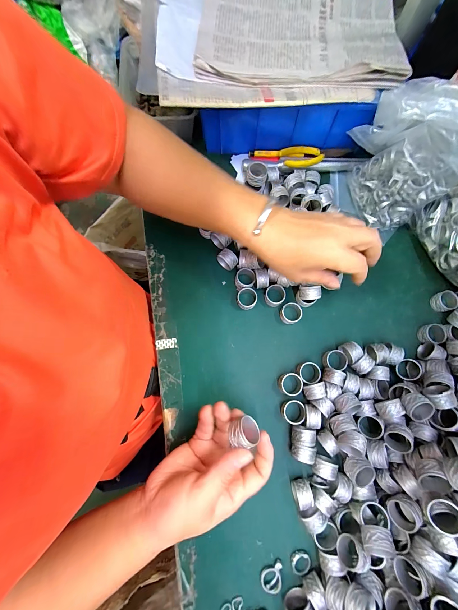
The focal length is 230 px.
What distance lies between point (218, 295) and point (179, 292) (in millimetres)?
56

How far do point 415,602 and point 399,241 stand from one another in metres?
0.42

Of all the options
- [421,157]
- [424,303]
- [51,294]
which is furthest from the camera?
[424,303]

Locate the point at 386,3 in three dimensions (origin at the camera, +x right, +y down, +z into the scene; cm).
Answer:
(21.5, -40.7, 32.4)

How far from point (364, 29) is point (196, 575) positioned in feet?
2.35

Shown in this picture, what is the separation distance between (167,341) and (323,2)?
516 mm

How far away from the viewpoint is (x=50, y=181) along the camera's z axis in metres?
0.20

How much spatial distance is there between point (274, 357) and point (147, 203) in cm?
24.6

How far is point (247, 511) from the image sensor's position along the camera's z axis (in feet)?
0.86

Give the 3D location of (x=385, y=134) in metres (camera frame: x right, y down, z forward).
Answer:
(0.204, -0.219, 0.302)

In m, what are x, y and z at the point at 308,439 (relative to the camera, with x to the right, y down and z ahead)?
(0.092, 0.156, 0.257)

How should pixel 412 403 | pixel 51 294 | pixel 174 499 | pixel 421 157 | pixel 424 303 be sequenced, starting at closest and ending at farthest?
pixel 51 294 → pixel 174 499 → pixel 412 403 → pixel 421 157 → pixel 424 303

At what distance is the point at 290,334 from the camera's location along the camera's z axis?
31.7cm

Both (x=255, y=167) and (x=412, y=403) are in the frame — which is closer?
(x=412, y=403)

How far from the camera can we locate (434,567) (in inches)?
7.49

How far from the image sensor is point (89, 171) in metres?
0.21

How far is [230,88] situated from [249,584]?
0.59 m

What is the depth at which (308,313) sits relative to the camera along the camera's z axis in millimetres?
323

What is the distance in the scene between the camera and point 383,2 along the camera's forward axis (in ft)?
1.07

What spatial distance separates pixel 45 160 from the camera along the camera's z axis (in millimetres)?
175

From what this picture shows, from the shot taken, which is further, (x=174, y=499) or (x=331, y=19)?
(x=331, y=19)

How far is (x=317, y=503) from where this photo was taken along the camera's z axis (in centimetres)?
24.2

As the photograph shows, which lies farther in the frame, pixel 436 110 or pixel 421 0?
pixel 421 0
